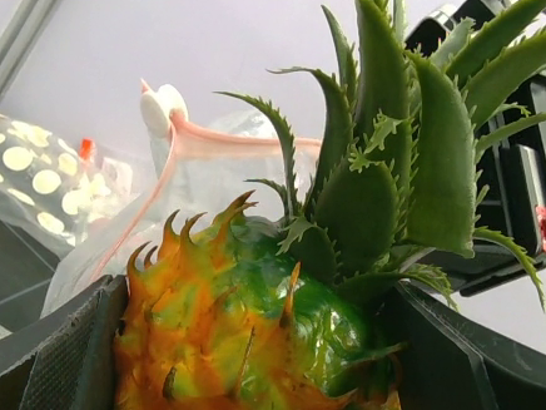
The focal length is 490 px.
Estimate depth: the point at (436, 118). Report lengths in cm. about 11.1 centimetres
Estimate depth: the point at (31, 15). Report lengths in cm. about 68.6 centimetres
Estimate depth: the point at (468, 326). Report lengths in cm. about 10.4 centimetres
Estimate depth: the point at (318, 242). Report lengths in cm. about 12.6 centimetres
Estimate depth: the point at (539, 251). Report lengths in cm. about 18.5 centimetres
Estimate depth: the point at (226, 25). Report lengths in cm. about 65.3 centimetres
